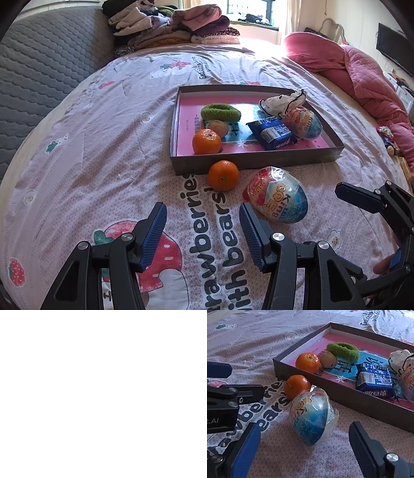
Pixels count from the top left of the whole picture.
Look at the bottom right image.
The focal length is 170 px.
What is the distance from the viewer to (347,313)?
1.756 feet

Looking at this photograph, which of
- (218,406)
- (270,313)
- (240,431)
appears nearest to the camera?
(218,406)

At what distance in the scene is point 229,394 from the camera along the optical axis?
117 mm

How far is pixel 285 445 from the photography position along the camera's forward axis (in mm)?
185

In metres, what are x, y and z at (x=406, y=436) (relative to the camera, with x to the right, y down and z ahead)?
(0.130, 0.060, 0.193)

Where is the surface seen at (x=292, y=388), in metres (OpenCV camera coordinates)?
(-0.026, -0.007, 0.232)

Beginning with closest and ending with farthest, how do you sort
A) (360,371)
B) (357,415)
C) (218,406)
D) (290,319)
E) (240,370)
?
(218,406) < (357,415) < (360,371) < (240,370) < (290,319)

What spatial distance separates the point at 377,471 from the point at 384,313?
0.660m

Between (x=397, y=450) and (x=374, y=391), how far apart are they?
97 millimetres

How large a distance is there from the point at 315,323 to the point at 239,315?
0.938ft

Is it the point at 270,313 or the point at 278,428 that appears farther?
the point at 270,313

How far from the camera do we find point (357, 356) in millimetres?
296

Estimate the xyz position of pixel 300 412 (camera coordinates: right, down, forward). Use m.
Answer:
(-0.011, 0.019, 0.167)

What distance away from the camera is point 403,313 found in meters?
0.581

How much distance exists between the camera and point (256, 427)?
0.113 meters

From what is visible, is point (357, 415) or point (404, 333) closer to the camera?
point (357, 415)

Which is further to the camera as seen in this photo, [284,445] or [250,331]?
[250,331]

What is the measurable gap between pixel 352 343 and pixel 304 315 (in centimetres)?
22.9

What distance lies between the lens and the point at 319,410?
16.3 cm

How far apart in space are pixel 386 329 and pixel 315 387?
40.7 centimetres

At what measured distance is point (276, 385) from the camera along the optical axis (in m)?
0.270

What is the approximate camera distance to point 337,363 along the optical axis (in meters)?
0.317

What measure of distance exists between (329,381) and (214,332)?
401 mm
